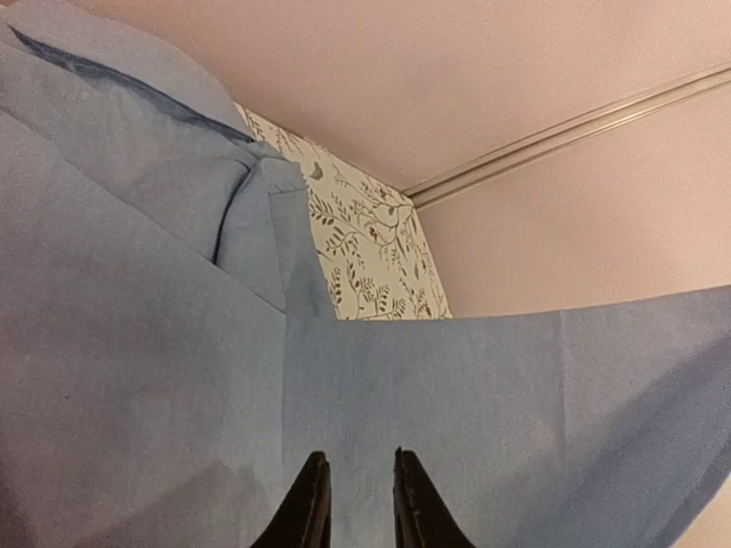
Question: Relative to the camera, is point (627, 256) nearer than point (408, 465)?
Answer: Nope

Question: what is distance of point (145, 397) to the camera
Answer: Roughly 11.3 centimeters

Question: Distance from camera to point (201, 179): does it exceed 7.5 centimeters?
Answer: Yep

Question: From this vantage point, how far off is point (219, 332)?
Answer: Roughly 15.1 centimeters

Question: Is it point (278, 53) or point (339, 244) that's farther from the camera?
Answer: Point (339, 244)

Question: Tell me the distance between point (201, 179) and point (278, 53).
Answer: Roughly 12.2 centimeters

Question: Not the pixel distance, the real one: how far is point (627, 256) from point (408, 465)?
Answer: Roughly 55.2 centimeters

